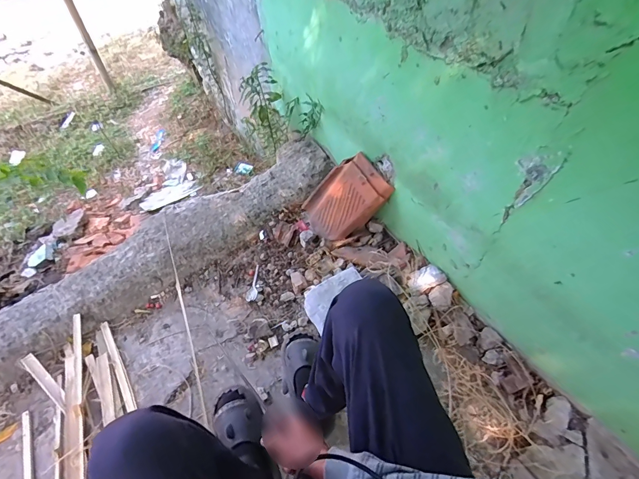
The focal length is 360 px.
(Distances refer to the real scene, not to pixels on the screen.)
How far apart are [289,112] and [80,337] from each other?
3.747 feet

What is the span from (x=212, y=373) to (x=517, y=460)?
823mm

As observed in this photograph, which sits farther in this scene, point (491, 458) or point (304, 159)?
point (304, 159)

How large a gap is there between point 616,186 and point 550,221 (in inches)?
5.94

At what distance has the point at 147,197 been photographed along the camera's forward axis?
218.8 cm

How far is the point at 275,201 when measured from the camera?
55.08 inches

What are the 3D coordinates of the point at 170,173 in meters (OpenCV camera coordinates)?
(-1.002, -0.440, 2.350)

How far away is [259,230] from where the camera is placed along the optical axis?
1.360m

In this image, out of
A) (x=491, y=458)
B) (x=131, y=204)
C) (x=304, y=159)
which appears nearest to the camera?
(x=491, y=458)

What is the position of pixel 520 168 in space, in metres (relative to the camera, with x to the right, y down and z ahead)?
(0.405, -0.142, 0.752)

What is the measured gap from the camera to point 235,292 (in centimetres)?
122.1

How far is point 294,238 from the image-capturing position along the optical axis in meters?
1.328

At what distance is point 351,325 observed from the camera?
0.566 m

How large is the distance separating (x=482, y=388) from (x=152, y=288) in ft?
3.503

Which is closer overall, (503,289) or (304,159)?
(503,289)

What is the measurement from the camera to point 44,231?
197.9 centimetres

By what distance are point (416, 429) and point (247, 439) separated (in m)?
0.447

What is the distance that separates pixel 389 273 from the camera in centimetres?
114.3

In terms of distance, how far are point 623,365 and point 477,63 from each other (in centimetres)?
67.7

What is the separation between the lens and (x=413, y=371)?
0.556m

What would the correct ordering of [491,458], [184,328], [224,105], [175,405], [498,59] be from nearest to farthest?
[498,59], [491,458], [175,405], [184,328], [224,105]

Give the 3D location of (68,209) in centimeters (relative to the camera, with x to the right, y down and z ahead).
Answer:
(-155.2, -18.5, 211.7)

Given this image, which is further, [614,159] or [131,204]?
[131,204]
